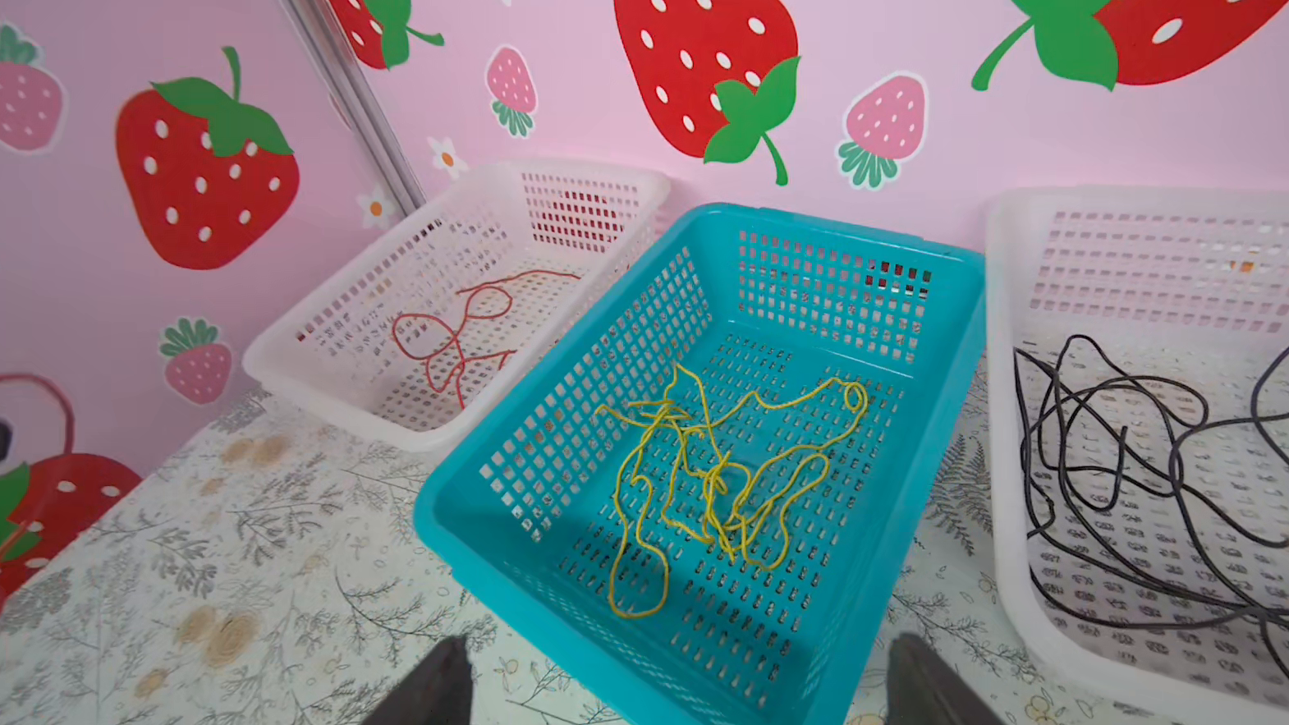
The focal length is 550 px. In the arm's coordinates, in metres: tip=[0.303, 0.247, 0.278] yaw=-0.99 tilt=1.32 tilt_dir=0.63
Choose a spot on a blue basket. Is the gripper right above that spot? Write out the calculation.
Blue basket: at (773, 300)
Spot straight below the gripper: below the picture
Offset right in the picture ~ 0.055 m
Offset up in the picture ~ 0.372 m
Picture right, in the arm's axes = (cos(yaw), sin(yaw)) = (cos(-0.99), sin(-0.99)) = (0.549, -0.836)
Picture up, in the arm's axes = (-sin(yaw), cos(yaw)) = (0.836, 0.549)
Move = offset right * picture right + offset up * picture up = 0.055 * (0.549, -0.836) + 0.372 * (0.836, 0.549) = (0.341, 0.158) m
Goal = tip + move = (0.303, 0.247) + (0.341, 0.158) = (0.644, 0.405) m
Distance to move = sqrt(0.341**2 + 0.158**2) = 0.376 m
Lined up (within 0.02 m)? 0.376 >= 0.02, so no
